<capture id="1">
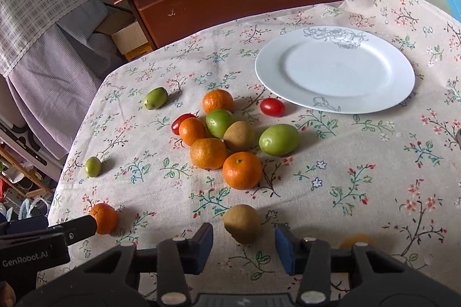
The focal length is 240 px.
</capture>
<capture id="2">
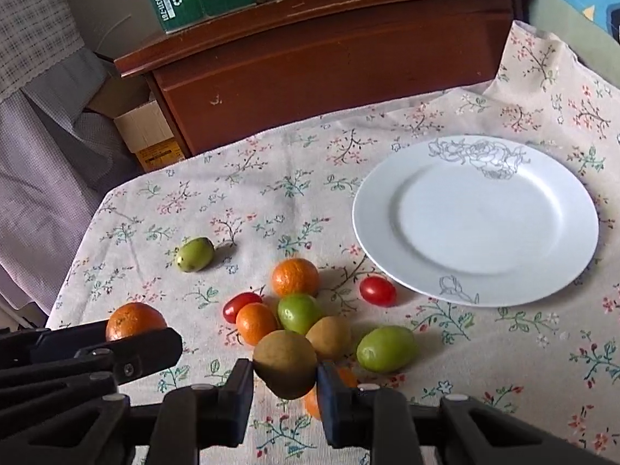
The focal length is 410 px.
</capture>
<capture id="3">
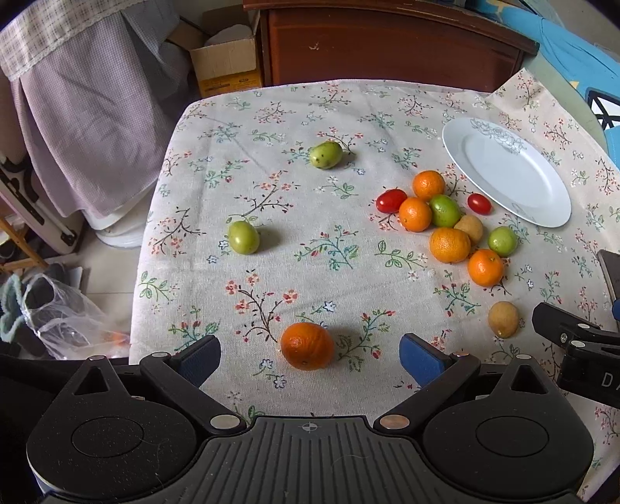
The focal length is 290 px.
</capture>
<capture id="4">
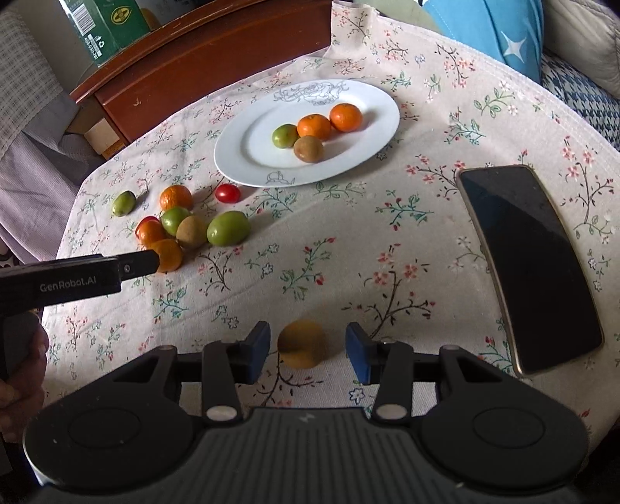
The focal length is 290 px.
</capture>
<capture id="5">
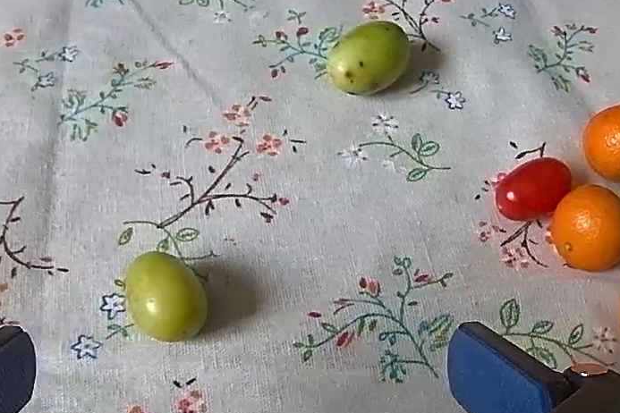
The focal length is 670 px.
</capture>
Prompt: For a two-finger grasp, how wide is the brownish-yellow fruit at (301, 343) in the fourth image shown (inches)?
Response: roughly 1.1 inches

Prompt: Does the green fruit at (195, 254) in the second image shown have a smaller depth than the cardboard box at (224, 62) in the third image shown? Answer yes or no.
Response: yes

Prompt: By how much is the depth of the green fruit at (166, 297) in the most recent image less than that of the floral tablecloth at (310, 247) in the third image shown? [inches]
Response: 1.3 inches

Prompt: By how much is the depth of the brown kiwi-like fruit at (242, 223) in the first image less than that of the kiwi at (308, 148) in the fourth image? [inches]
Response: 3.3 inches

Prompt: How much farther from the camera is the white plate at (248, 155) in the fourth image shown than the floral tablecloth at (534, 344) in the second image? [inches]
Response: 2.9 inches

